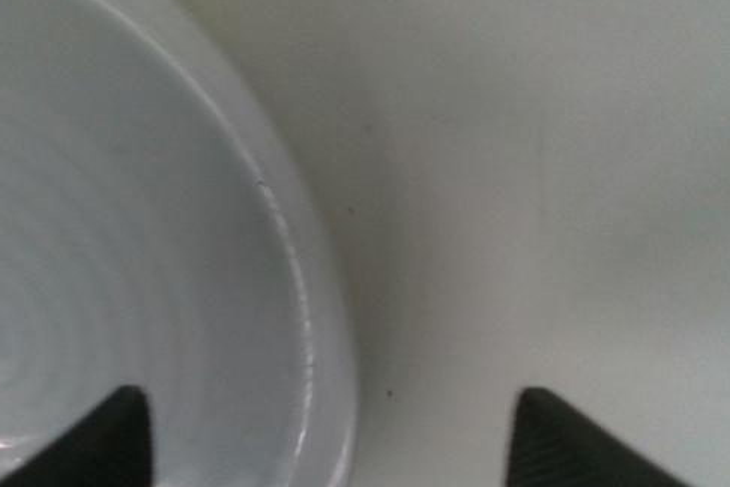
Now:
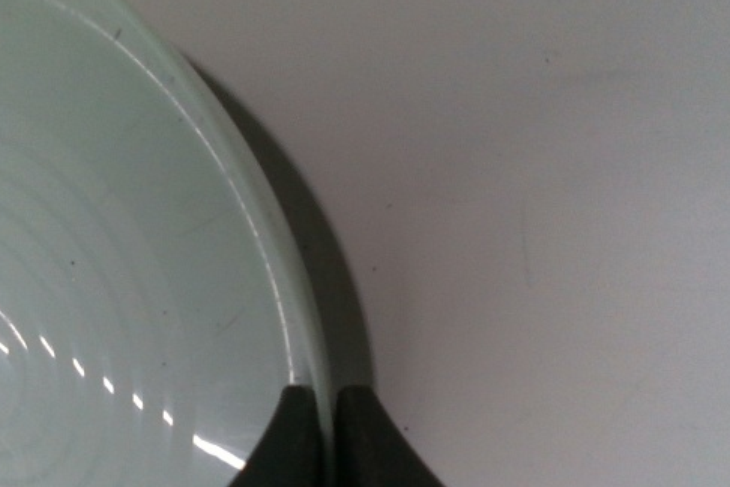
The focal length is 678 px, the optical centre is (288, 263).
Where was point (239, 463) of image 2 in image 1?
on the gripper
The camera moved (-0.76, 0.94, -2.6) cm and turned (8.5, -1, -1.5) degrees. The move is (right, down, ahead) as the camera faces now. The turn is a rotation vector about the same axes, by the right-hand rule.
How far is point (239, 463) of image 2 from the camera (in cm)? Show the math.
In image 1: it moves with the camera, so can't triangulate
Estimated depth ≈ 9.0 cm
